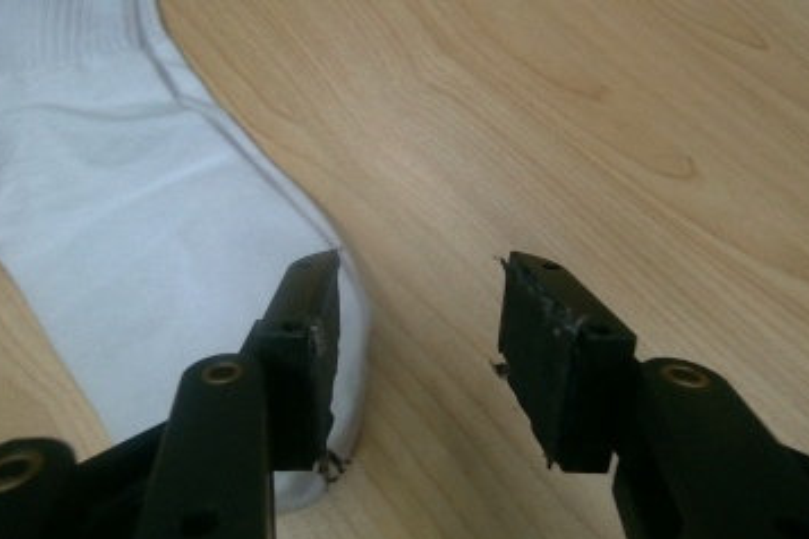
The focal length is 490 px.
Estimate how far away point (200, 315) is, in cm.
15.8
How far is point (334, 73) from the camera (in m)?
0.188
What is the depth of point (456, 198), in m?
0.171
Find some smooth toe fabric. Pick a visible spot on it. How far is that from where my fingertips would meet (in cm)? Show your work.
Where the fingertips would meet: pixel (412, 300), depth ≈ 11.2 cm
Smooth toe fabric: pixel (71, 148), depth ≈ 17.8 cm
Ahead = object depth - fingertip depth = 17.8 - 11.2 = 6.6 cm
Right of the fingertips ≈ -11.8 cm
Down from the fingertips ≈ -5.1 cm
Total distance = √(ahead² + right² + down²) = √(6.6² + (-11.8)² + (-5.1)²) = 14.5 cm
